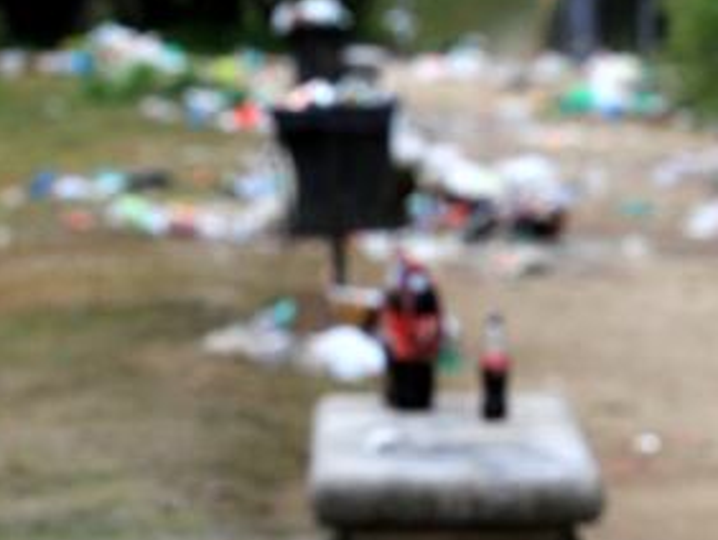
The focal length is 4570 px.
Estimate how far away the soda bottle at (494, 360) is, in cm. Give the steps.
Opposite edges: (495, 312), (494, 422)
True span ≈ 32.3 cm
Apparent span = √((495 - 494)² + (422 - 312)²) = 110 px
Distance = focal length × true span / apparent span = 4570 × 32.3 / 110 = 1341.9 cm
